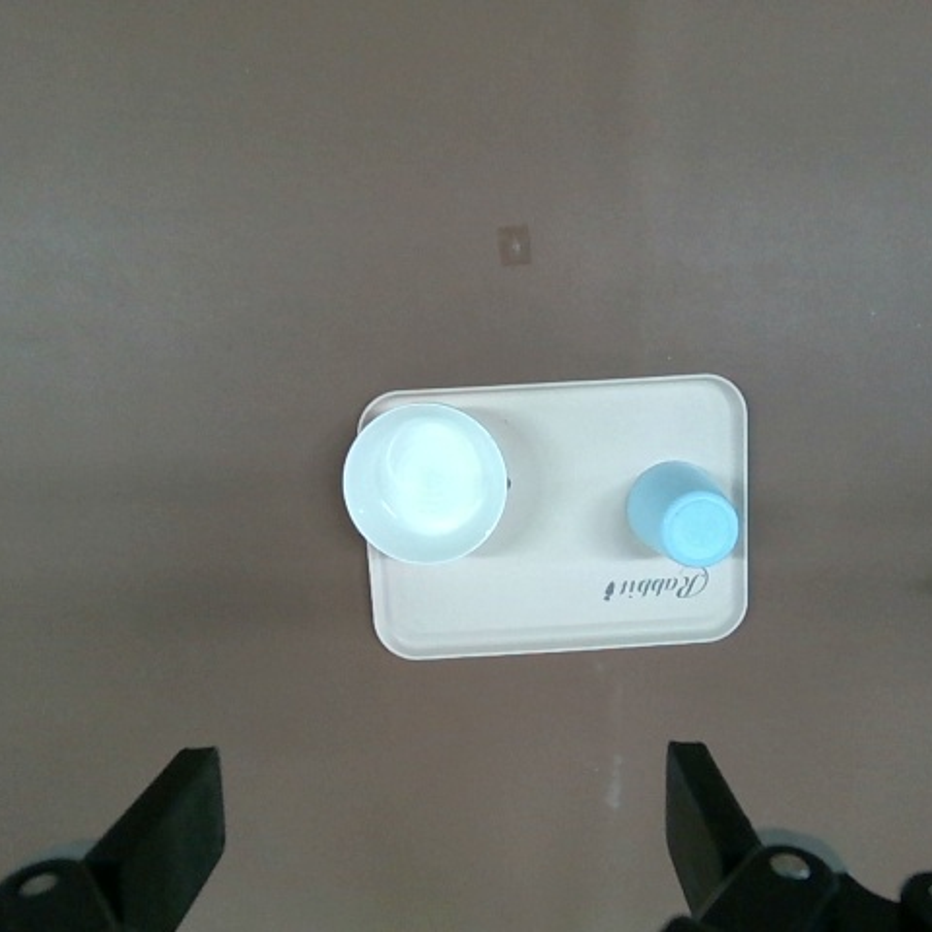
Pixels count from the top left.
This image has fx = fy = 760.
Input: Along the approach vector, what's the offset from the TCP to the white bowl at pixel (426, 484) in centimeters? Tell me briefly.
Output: 42.3cm ahead.
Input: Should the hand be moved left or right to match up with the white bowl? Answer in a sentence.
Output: For the white bowl, it's left.
